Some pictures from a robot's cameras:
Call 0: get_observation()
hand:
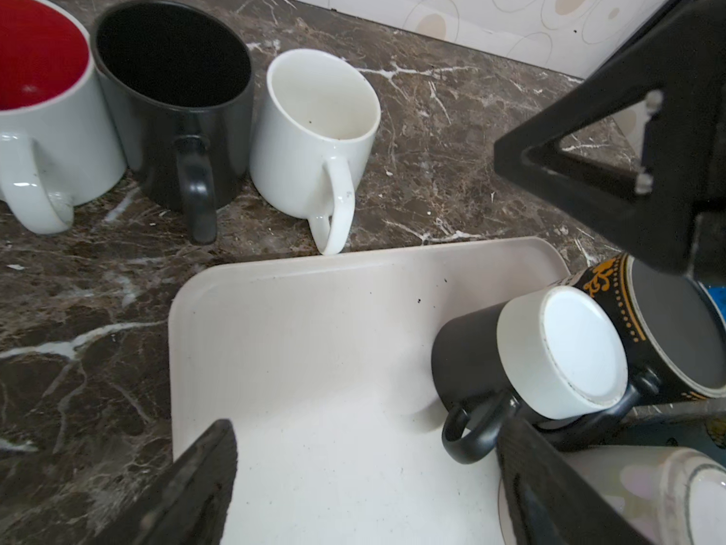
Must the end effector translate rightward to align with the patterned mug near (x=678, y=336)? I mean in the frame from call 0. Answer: yep
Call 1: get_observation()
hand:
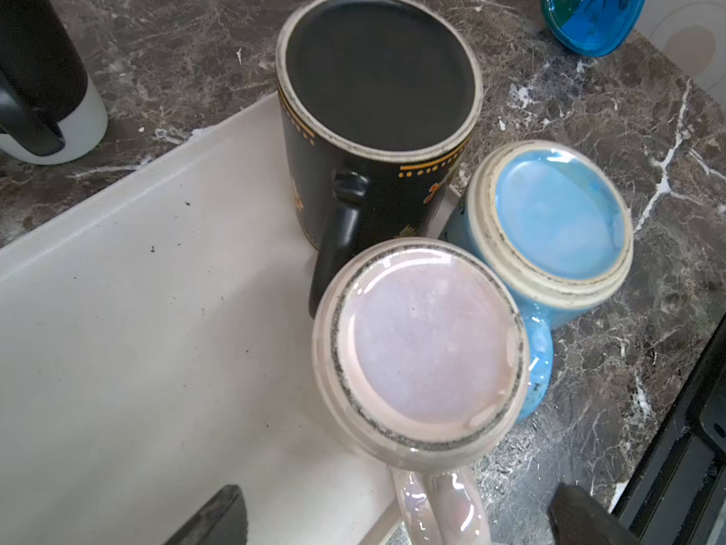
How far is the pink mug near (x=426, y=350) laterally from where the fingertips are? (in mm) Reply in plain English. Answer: Roughly 10mm to the right.
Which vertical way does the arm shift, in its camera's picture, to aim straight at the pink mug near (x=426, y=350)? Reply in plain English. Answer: Up, toward the pink mug near (x=426, y=350).
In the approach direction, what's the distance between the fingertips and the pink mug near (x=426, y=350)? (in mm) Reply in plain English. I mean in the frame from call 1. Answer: I'd say 48mm.
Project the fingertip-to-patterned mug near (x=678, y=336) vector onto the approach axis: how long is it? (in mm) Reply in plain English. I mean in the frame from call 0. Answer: Roughly 108mm ahead of the tips.
